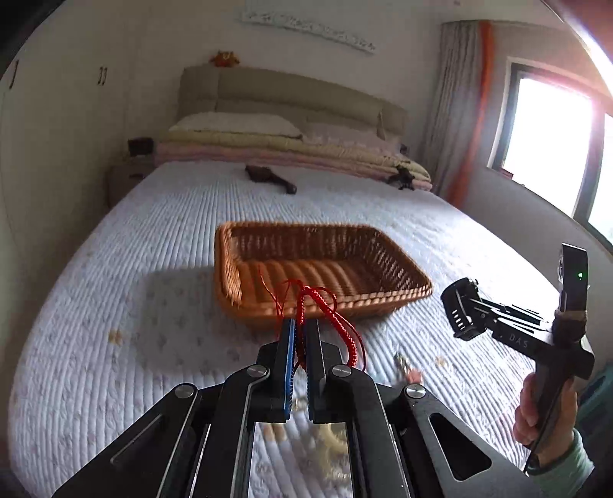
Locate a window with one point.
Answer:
[547,142]

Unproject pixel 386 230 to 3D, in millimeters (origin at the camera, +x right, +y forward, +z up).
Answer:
(235, 622, 87)

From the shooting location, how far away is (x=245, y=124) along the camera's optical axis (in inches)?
41.95

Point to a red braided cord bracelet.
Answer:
(325, 307)

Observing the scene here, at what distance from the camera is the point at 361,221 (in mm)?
633

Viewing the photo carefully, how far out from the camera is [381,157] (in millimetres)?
1300

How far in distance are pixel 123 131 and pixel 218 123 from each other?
41.31 inches

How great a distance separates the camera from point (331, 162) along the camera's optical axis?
1218 mm

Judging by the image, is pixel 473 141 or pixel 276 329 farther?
pixel 473 141

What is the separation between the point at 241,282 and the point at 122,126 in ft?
6.305

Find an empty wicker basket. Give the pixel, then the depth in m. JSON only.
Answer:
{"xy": [321, 264], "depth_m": 0.387}

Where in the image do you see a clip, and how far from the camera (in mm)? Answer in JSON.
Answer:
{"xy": [405, 368], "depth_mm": 253}

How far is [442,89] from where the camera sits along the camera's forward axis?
1.580m

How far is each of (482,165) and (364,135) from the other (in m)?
1.158

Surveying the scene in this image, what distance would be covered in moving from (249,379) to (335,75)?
7.039ft

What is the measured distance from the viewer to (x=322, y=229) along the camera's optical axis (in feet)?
1.301

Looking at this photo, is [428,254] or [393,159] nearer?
[428,254]

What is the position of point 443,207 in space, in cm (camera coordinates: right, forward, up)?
(81.6, 116.6, 32.0)

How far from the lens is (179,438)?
4.3cm

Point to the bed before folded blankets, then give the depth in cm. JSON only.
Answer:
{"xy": [291, 148], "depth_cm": 113.0}

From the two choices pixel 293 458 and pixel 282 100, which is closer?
pixel 293 458

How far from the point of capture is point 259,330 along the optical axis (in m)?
0.270
